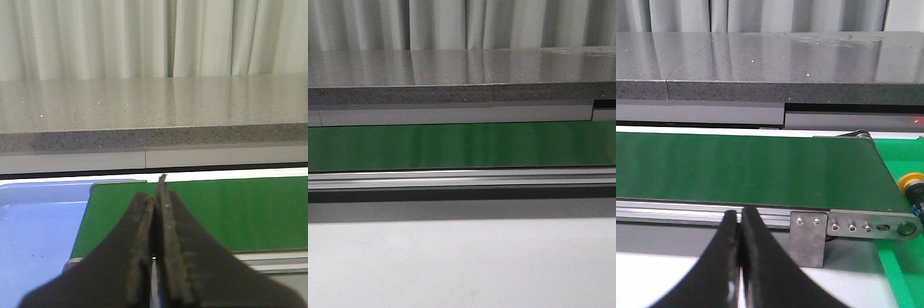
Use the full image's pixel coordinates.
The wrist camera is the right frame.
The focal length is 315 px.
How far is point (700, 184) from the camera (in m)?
0.33
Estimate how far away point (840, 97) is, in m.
0.56
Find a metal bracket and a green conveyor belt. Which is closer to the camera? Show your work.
Metal bracket: at (810, 238), depth ≈ 30.2 cm
Green conveyor belt: at (708, 169), depth ≈ 35.4 cm
Compare the depths: 30.2 < 35.4
Closer to the camera: metal bracket
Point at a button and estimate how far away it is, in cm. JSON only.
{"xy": [919, 194], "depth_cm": 36.9}
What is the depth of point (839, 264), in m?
0.32
